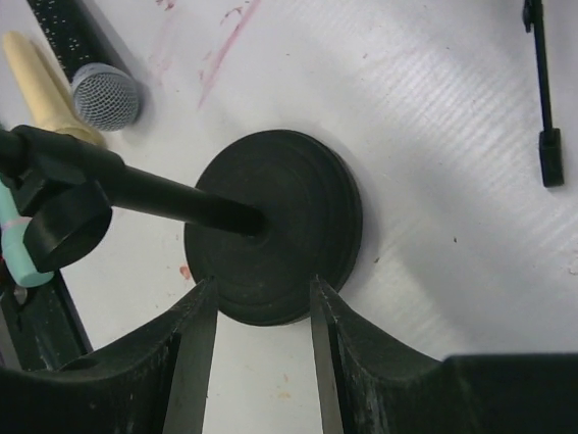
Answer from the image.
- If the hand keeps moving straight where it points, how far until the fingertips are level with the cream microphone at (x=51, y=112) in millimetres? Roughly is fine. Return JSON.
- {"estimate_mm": 239}
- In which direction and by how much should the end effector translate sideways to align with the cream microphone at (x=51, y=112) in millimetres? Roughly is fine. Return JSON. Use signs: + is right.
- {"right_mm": -201}
